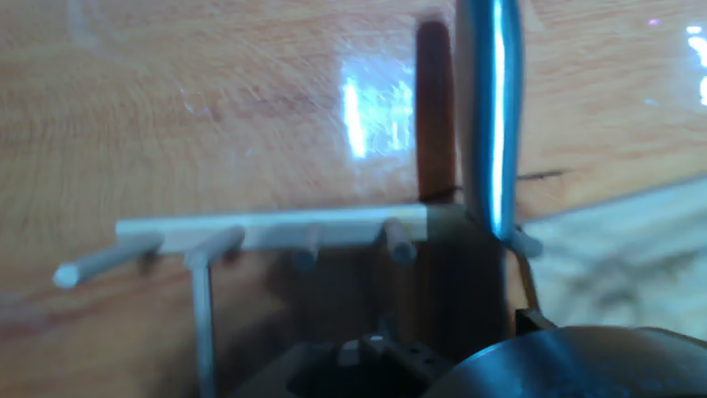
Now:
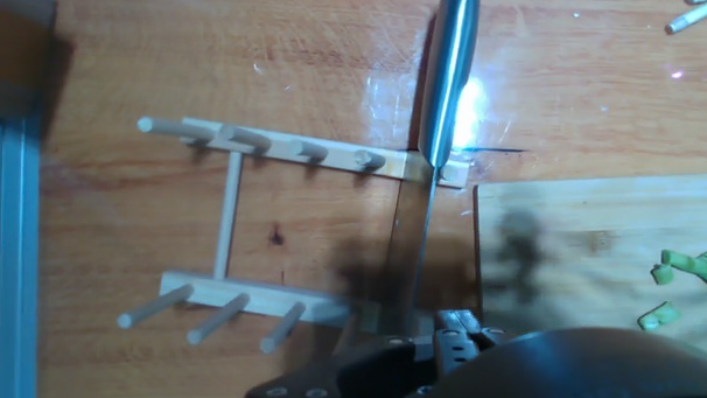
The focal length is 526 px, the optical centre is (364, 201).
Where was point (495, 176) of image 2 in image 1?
[534, 209]
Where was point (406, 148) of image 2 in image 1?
[419, 198]
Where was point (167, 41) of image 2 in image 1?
[70, 122]
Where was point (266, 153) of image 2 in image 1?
[240, 246]
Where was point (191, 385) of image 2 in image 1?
out of view
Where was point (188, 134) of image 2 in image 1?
[131, 259]
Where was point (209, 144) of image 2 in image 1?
[159, 250]
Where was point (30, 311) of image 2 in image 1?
out of view
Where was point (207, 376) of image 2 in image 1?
out of view
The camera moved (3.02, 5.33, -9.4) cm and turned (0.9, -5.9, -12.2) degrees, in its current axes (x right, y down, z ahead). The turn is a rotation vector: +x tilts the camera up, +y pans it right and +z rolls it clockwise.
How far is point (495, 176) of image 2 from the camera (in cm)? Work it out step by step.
Same point in image 1: (534, 209)
Lens distortion: small
Corrected for the turn = (534, 209) rotated by (-0.9, 5.9, 12.2) degrees = (589, 261)
Shift in x = 589 - 495 = 94 px
Pixels from centre = 589 - 364 = 225 px
Depth = (focal length * move right - pixels from centre * move ahead) / shift = (526 * 3.02 - 225 * (-9.4)) / 94 = (1588.52 - (-2115)) / 94 = 3703.52 / 94 = 39.4 cm
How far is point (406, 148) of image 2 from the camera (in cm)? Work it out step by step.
Same point in image 1: (419, 198)
Lens distortion: small
Corrected for the turn = (419, 198) rotated by (-0.9, 5.9, 12.2) degrees = (473, 224)
Shift in y = 224 - 148 = 76 px
Pixels from centre = 224 - 201 = 23 px
Depth = (focal length * move down - pixels from centre * move ahead) / shift = (526 * 5.33 - 23 * (-9.4)) / 76 = (2803.58 - (-216.2)) / 76 = 3019.78 / 76 = 39.7 cm
